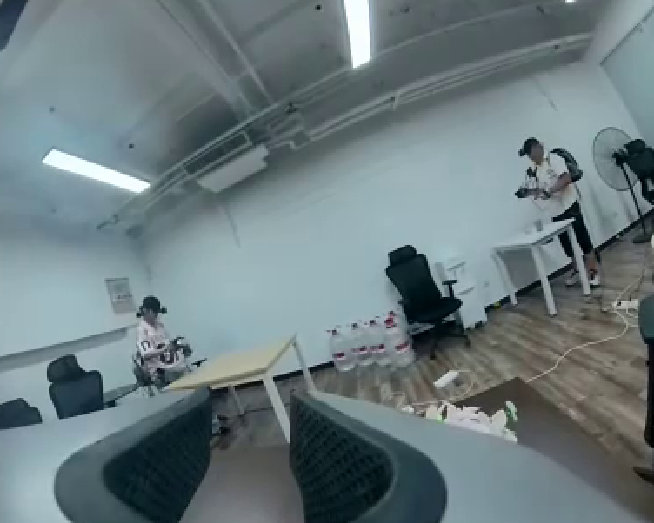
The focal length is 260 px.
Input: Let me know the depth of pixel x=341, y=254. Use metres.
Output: 3.43
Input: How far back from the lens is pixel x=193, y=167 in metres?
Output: 2.82
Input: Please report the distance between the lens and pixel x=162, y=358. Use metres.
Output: 1.99
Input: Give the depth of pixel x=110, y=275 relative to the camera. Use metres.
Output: 2.98
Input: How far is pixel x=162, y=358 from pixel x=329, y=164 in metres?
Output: 3.07
